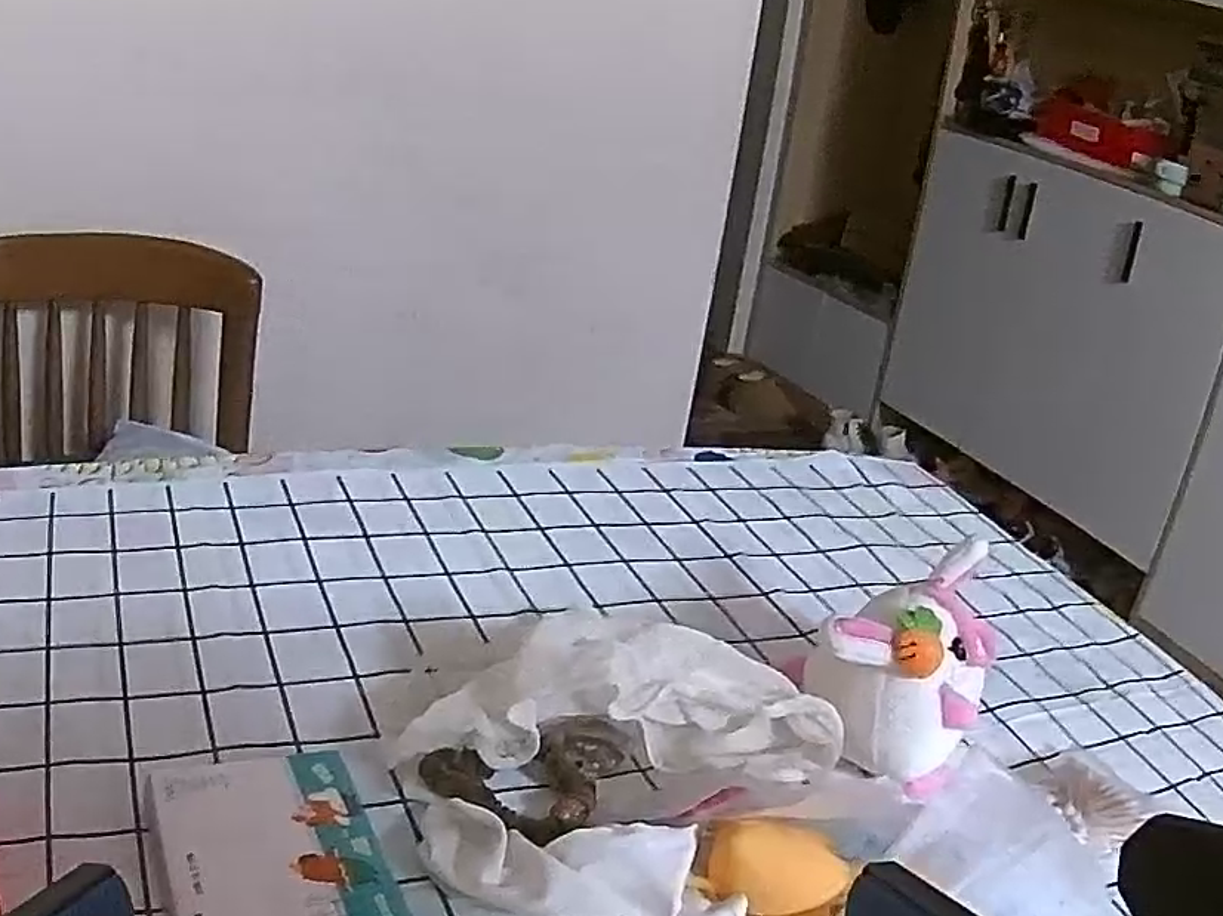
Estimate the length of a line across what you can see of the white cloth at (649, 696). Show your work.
True size ≈ 17.1 cm
Edge pixels: (454, 691), (825, 702)
Size in the image = √((825 - 454)² + (702 - 691)²) = 371 px
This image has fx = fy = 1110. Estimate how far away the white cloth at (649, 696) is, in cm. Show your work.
Distance from the camera = focal length × true size / size in the image = 1110 × 17.1 / 371 = 51.2 cm
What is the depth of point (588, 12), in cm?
130.8
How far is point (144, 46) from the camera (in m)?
1.130
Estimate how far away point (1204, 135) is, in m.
2.053
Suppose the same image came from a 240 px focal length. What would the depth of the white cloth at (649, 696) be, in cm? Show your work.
Distance from the camera = focal length × true size / size in the image = 240 × 17.1 / 371 = 11.1 cm
